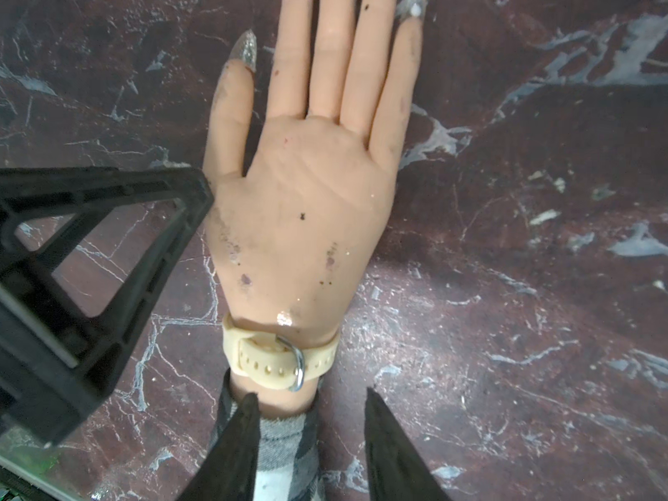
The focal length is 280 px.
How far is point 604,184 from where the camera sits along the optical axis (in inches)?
5.08

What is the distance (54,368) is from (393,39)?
16.5 cm

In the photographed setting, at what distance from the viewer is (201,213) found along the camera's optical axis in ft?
0.37

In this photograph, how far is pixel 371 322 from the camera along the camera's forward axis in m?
0.16

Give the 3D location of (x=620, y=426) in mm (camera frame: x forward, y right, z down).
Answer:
(147, 134, 78)

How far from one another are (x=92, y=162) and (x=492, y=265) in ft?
0.83

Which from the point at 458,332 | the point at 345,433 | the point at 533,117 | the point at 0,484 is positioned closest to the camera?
the point at 533,117

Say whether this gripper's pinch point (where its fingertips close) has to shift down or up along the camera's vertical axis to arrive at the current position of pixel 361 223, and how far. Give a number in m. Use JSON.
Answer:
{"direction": "up", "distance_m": 0.060}

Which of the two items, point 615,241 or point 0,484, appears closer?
point 615,241

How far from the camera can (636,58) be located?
119 mm

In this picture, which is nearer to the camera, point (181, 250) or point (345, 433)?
point (181, 250)

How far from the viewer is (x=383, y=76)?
120mm

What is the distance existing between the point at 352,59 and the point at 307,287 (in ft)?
0.30

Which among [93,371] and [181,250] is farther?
[181,250]

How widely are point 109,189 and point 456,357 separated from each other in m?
0.17

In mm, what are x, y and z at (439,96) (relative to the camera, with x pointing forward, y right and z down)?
(134, 48, -67)

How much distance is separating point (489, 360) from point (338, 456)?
0.11 metres

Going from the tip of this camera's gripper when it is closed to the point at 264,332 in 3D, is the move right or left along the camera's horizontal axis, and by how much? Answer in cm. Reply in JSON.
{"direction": "left", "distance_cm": 2.3}

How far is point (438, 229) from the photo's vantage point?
5.72 inches

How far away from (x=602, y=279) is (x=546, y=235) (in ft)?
0.10

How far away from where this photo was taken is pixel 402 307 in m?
0.16

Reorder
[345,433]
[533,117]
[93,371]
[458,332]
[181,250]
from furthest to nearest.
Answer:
[345,433] > [458,332] > [533,117] > [181,250] > [93,371]

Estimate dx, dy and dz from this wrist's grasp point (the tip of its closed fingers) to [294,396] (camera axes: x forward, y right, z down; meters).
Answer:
(0.035, -0.011, 0.014)

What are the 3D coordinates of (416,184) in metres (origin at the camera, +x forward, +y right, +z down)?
(0.143, 0.040, -0.031)

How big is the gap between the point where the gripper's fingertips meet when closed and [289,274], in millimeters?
47

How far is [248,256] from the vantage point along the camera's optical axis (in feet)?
0.39

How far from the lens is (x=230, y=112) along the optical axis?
0.398ft
